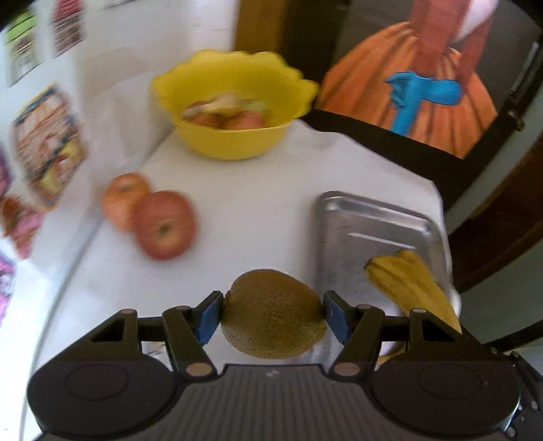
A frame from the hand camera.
How far would I have to move to get from the brown kiwi at (272, 315) to the metal tray at (373, 217) in a straight line?
A) 26.9cm
B) 19.1cm
C) 38.0cm
Answer:
A
what is distance of the yellow bowl at (234, 102) to the camera
A) 54.0cm
B) 26.4cm
Answer:
B
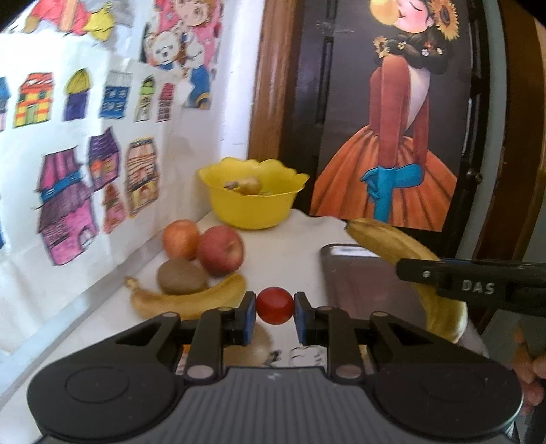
How far would I have to move to get from the small red tomato at (275, 310) to the yellow bowl at (252, 205) in a straight line?
A) 32.8cm
B) 48.9cm
Answer:
A
what is distance of the yellow bowl at (252, 205) to the camera
A) 45.0cm
B) 95.2cm
C) 65.5cm
Answer:
A
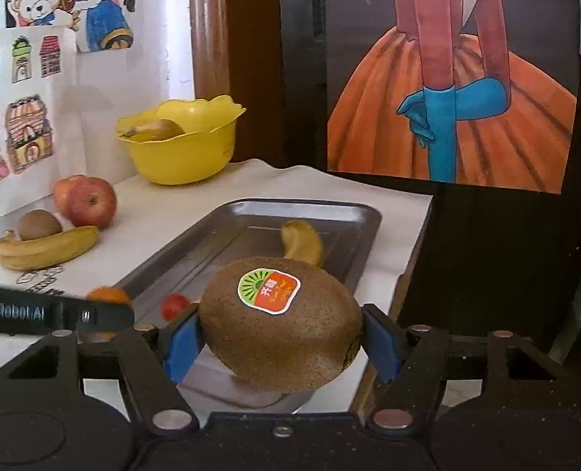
How far would I have to move to get from the sticker at (270, 291) to point (202, 45) in a straight line?
A) 64.0cm
B) 37.6cm
Answer:
A
what is distance of the sticker at (270, 291) to the camera
A) 7.9cm
B) 12.0cm
Answer:
B
